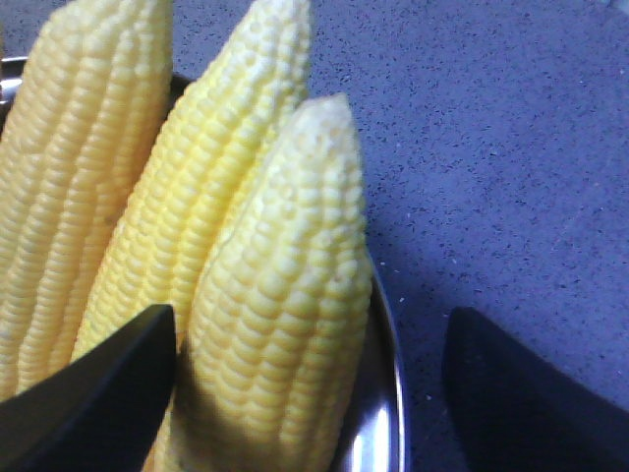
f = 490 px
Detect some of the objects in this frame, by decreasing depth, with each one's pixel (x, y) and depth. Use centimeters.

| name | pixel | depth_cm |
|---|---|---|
| yellow corn cob | [85, 117] | 13.7 |
| silver metal bowl | [374, 438] | 13.3 |
| yellow corn cob | [197, 169] | 12.5 |
| yellow corn cob | [271, 349] | 10.2 |

